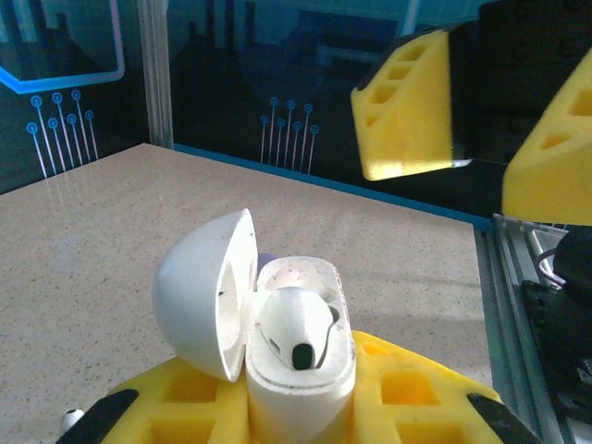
**Question:** If this photo were flipped vertically, top to bottom, would the lid be on the right or left side of the white earbud at x=297, y=319?
[1] right
[2] left
**Answer:** 2

**Question:** To tow the white earbud at x=297, y=319 over to the lid, which way should the robot drag it, right or left?
[1] right
[2] left
**Answer:** 2

